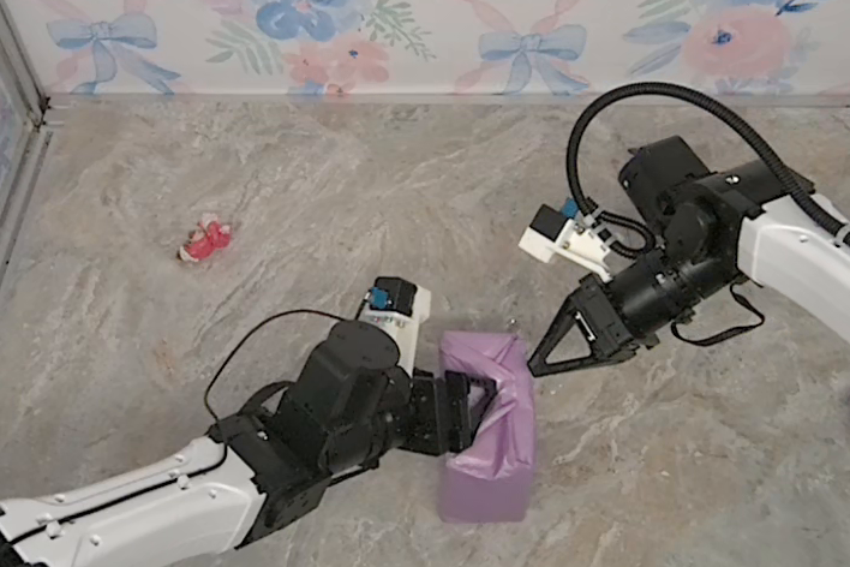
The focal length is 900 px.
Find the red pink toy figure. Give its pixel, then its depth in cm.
(207, 237), 106.2 cm
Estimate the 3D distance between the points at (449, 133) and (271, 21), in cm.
28.1
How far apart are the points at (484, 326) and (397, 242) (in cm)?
15.4
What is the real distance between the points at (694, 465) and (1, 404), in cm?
72.8
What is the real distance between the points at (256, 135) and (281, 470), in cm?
65.4
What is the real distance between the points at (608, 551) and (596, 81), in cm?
65.8
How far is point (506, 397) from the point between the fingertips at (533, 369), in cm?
4.5
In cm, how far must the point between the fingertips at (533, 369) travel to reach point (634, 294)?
11.9
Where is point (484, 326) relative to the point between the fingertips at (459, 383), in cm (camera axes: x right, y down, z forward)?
3.9, -2.9, 17.7
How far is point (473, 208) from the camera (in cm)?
113.4
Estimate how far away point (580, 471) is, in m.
0.915
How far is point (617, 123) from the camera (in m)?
1.228
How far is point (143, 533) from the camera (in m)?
0.520
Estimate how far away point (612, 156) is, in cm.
118.8
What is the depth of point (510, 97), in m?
1.290
